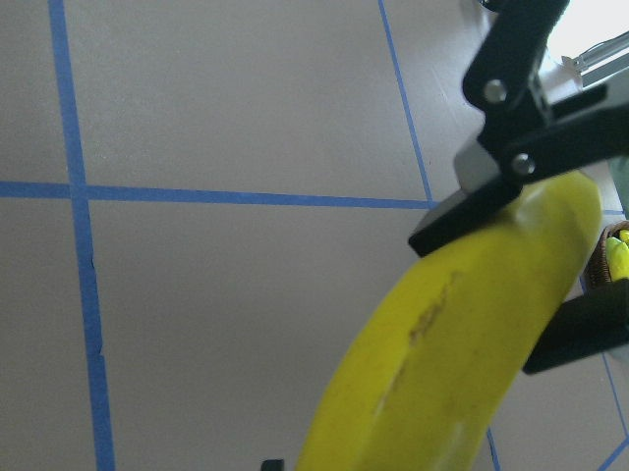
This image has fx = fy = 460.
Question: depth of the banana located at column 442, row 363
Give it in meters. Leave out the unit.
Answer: 0.118

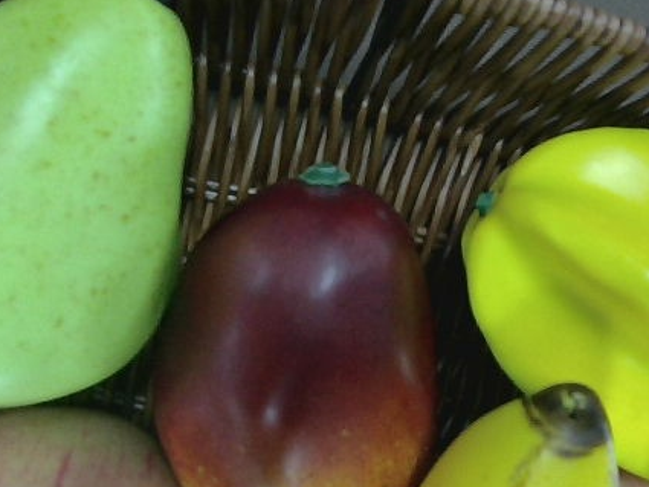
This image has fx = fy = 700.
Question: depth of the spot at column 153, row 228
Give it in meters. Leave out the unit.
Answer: 0.140

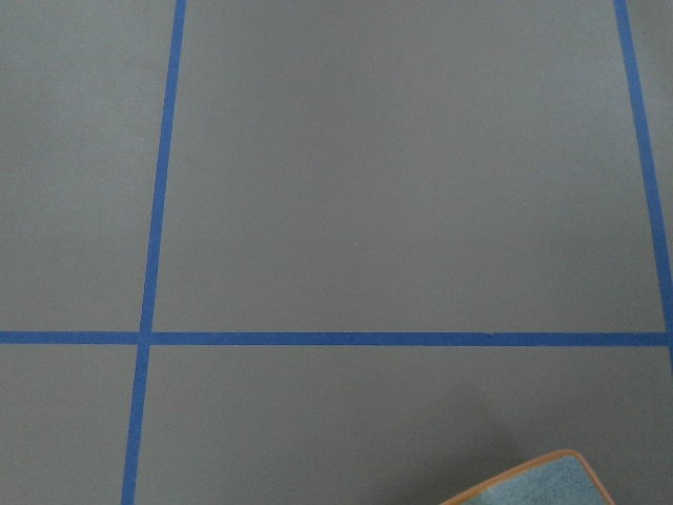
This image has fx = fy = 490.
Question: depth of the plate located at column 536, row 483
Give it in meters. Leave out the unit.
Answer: 0.290

